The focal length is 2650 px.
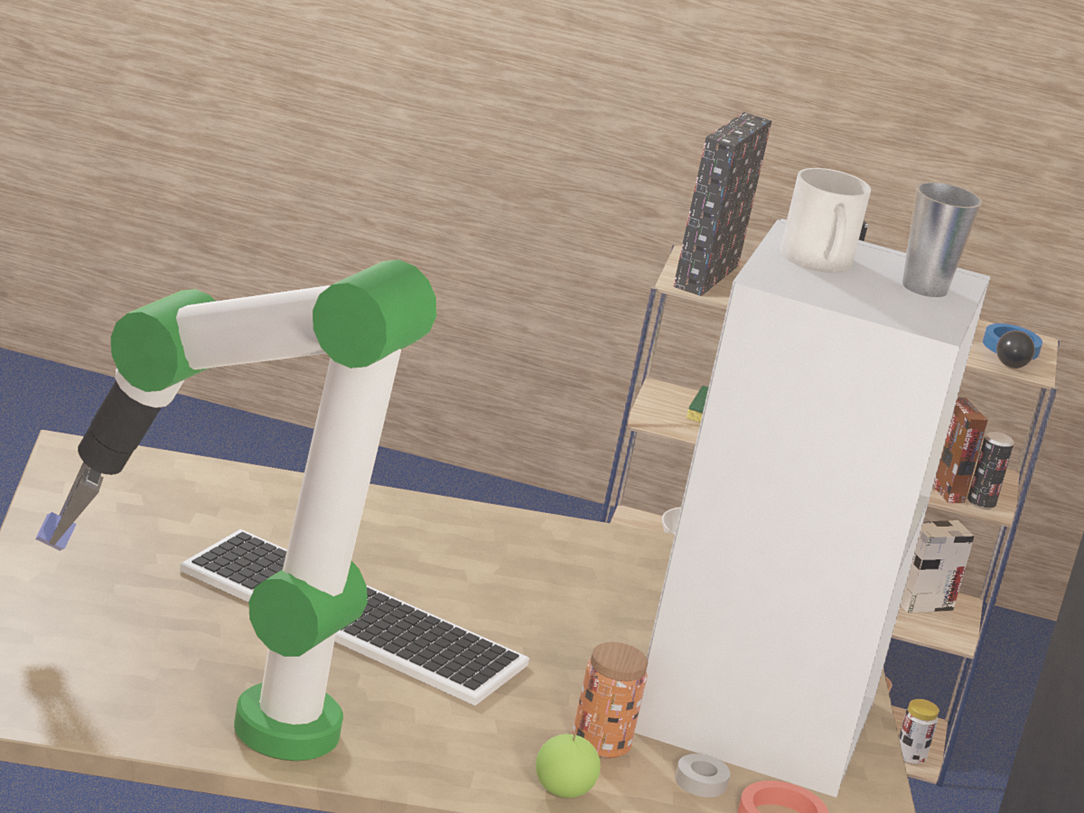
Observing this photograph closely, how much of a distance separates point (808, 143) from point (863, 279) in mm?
2386

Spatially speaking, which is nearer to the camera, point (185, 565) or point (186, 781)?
point (186, 781)

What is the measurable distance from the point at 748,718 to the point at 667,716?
0.10 metres

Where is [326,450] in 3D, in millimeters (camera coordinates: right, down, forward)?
(-230, 47, 2834)

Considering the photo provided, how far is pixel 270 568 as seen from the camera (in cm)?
332.7

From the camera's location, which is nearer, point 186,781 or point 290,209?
point 186,781

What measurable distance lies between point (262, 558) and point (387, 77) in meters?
2.31

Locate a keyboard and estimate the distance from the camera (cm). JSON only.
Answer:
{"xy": [379, 625], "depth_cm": 324.9}

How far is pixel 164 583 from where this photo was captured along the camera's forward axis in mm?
3281

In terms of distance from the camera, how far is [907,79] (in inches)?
207.25

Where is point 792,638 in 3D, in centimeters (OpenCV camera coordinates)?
(28.9, 26.7, 305.8)

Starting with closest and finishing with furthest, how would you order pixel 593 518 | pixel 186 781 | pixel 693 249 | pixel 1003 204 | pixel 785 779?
pixel 186 781 < pixel 785 779 < pixel 693 249 < pixel 1003 204 < pixel 593 518

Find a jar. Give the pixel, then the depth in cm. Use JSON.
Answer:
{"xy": [612, 698], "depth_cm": 305.9}

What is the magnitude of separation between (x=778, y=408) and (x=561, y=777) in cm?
47.9

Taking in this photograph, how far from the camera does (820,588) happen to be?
302.5cm

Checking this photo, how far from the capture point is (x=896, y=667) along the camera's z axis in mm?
5333

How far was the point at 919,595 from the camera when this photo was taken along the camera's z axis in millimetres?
4933

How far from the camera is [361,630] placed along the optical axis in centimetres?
323.5

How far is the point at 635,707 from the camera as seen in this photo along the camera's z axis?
121.20 inches
